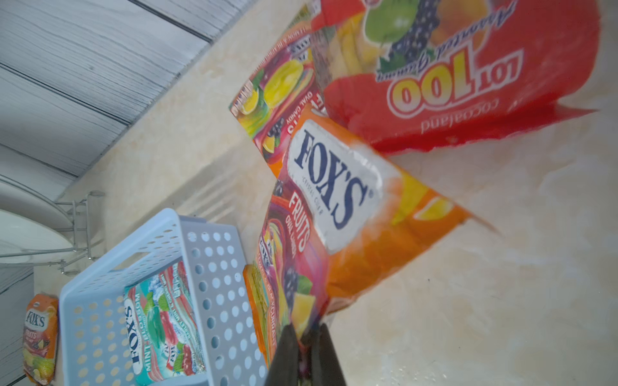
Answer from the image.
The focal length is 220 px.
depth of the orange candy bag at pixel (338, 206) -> The depth is 84 mm.
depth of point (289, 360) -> The depth is 70 mm.
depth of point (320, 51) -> The depth is 158 mm.
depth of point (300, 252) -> The depth is 99 mm.
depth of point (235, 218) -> The depth is 261 mm.
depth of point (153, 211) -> The depth is 343 mm.
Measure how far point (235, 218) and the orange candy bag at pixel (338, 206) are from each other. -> Estimated: 202 mm.
